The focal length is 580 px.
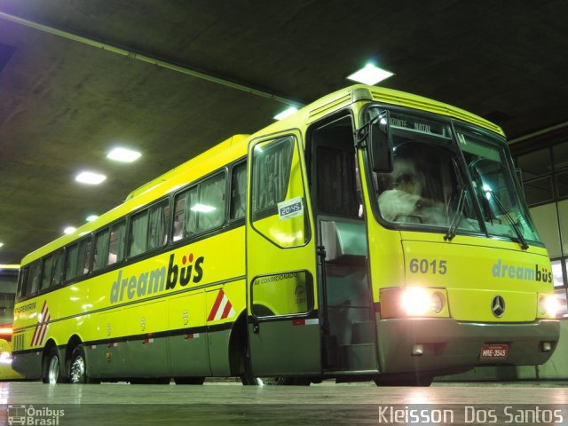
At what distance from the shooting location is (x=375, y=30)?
967 cm

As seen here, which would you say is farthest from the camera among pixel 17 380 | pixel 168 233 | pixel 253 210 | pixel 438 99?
pixel 17 380

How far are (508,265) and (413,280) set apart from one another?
51.5 inches

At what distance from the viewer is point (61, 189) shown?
18500 millimetres

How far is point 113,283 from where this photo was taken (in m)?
10.2

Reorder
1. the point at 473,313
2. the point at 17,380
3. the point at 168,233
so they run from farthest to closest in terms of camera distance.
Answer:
the point at 17,380
the point at 168,233
the point at 473,313

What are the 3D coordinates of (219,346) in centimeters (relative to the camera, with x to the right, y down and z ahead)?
(-80, 165, 722)

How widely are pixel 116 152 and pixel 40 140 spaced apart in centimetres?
189

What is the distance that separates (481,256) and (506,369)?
425 inches

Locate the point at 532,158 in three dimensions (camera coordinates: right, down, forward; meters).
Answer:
(6.70, -1.47, 15.74)

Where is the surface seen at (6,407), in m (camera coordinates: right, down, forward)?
(-1.41, 0.99, 2.97)

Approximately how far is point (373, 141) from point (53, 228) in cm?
2101

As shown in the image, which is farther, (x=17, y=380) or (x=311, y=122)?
(x=17, y=380)

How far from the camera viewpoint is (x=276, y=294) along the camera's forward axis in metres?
6.40

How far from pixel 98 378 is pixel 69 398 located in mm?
7083

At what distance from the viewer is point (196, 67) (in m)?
10.9

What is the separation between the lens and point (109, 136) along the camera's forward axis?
46.7ft

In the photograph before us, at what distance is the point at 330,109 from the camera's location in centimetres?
642

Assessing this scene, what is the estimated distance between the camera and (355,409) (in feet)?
9.89

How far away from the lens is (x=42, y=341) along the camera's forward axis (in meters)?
12.8

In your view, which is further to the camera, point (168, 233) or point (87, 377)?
point (87, 377)

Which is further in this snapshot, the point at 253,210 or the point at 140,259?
the point at 140,259

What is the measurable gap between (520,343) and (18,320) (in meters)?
12.8
